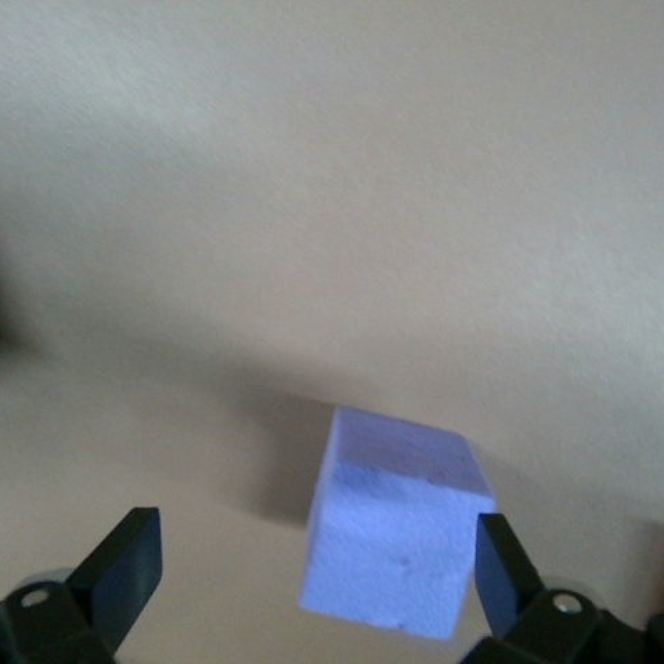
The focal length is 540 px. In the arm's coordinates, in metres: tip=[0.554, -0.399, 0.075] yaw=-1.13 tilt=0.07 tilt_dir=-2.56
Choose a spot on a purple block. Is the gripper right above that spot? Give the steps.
Purple block: at (401, 494)
Spot straight below the gripper: (322, 509)
Gap right in the image ≈ 0.027 m
Gap up in the image ≈ 0.005 m
Image right, in the arm's axes = (cos(yaw), sin(yaw)) = (cos(-1.13), sin(-1.13)) = (0.427, -0.904)
Image up, in the arm's axes = (-sin(yaw), cos(yaw)) = (0.904, 0.427)
Move = gap right × image right + gap up × image up = 0.027 × (0.427, -0.904) + 0.005 × (0.904, 0.427) = (0.016, -0.022) m
Goal = tip + move = (0.554, -0.399) + (0.016, -0.022) = (0.570, -0.421) m
Length of the move = √(0.016² + (-0.022)²) = 0.027 m
Lined up (within 0.02 m)? 0.027 ≥ 0.02, so no
